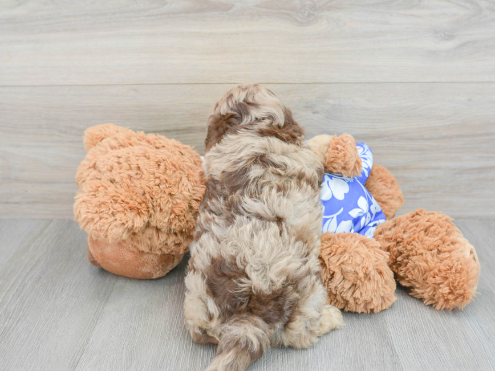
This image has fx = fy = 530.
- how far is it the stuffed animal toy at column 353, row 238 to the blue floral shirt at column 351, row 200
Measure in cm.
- Around 4.9 cm, point to point.
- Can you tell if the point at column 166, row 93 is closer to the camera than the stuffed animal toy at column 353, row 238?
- No.
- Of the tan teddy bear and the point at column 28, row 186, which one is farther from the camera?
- Looks like the point at column 28, row 186.
